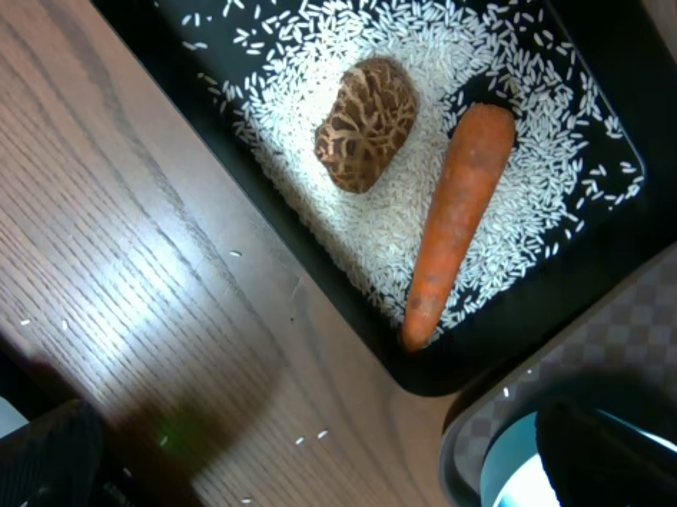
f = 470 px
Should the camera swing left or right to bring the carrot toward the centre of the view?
Right
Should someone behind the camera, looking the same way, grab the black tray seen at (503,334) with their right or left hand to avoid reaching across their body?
Right
